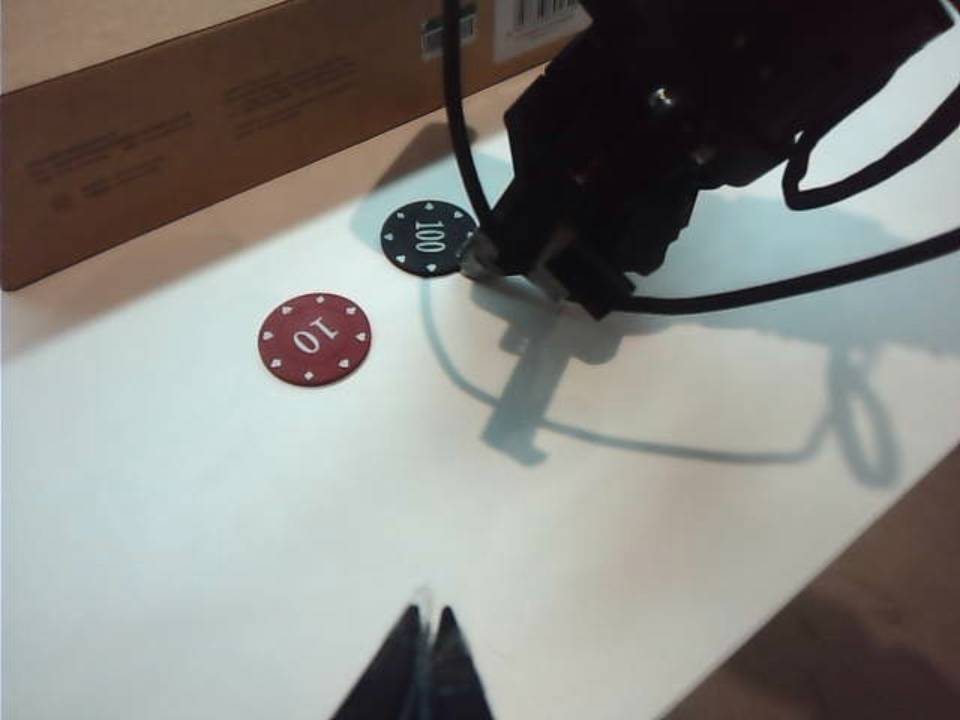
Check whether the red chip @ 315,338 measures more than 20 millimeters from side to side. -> yes
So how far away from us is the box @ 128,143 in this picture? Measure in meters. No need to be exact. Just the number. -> 0.23
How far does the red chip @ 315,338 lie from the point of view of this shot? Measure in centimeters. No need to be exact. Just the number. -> 24
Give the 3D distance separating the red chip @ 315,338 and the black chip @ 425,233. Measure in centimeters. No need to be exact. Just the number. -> 6
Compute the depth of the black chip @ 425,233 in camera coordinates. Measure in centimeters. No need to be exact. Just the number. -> 27
